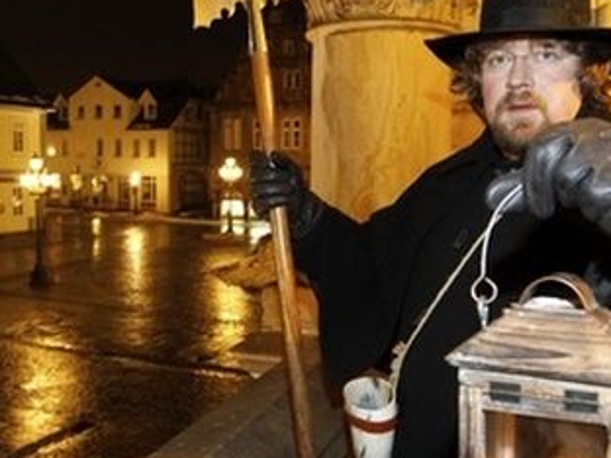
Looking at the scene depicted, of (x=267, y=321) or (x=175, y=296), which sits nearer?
(x=267, y=321)

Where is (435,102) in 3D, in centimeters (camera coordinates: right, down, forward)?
(61, -59, 337)

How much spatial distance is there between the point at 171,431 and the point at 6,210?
85.0 feet

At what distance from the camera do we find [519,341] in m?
1.06

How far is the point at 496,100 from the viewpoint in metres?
1.82

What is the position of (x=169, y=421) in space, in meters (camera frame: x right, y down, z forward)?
(-1.96, 2.77, 10.33)

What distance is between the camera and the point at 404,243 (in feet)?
7.55

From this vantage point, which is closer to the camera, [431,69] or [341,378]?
[341,378]

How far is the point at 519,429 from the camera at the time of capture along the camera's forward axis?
126 centimetres

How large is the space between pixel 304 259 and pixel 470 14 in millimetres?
1704

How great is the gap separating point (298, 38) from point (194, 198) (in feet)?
56.5

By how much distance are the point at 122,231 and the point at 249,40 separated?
34271mm

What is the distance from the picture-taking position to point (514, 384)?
3.45 ft

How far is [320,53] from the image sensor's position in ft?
11.6

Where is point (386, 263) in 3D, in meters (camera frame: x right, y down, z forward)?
(0.27, 0.11, 2.37)

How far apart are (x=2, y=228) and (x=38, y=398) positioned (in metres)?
23.6

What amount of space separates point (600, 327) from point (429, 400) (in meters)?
1.01

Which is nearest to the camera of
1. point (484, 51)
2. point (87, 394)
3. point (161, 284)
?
point (484, 51)

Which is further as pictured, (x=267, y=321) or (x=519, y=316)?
(x=267, y=321)

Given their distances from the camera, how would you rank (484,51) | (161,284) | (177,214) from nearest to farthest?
(484,51) → (161,284) → (177,214)

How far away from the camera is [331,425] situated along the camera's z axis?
272cm

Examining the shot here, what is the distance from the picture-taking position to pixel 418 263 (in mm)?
2167

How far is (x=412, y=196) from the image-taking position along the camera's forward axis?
93.2 inches
